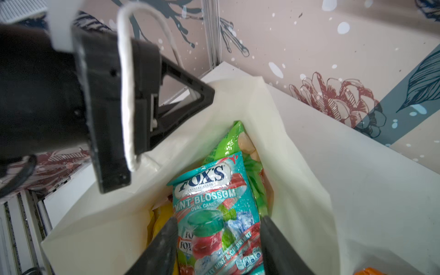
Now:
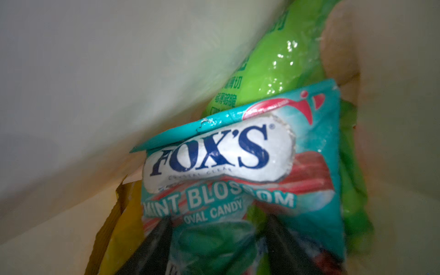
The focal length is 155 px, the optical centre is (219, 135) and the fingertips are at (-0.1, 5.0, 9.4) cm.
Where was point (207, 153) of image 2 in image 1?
[203, 177]
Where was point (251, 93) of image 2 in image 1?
[219, 156]
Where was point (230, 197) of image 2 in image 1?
[212, 200]
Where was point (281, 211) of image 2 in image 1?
[231, 201]
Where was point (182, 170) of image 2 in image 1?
[194, 185]
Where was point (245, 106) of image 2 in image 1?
[216, 160]
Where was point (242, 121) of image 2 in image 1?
[215, 165]
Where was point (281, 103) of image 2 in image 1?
[227, 158]
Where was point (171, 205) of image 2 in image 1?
[187, 203]
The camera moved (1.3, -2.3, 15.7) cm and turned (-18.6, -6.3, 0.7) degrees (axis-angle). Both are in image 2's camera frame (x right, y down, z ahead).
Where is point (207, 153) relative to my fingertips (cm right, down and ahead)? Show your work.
In image 1: (203, 177)
Lens distortion: small, but non-square pixels can throw off triangulation
Estimated depth: about 7.5 cm
Right of the camera = (x - centre x) * depth / focal length = (207 - 219) * 7.5 / 155 = -0.6 cm
Down from the camera = (y - centre y) * depth / focal length = (153 - 135) * 7.5 / 155 = 0.9 cm
From the fingertips = (right, down, depth) - fingertips = (-0.6, 0.9, 7.5) - (-0.1, 5.0, 9.4) = (-0.5, -4.1, -1.9) cm
Would closing now pinch that exact spot? no
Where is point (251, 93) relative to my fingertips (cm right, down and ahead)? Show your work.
In image 1: (219, 156)
Lens distortion: small, but non-square pixels can throw off triangulation
Estimated depth: about 8.3 cm
Right of the camera: about 1.7 cm
Down from the camera: about -2.1 cm
From the fingertips = (right, down, depth) - fingertips = (1.7, -2.1, 8.3) - (-0.1, 5.0, 9.4) = (1.8, -7.1, -1.1) cm
Would closing now pinch that exact spot? no
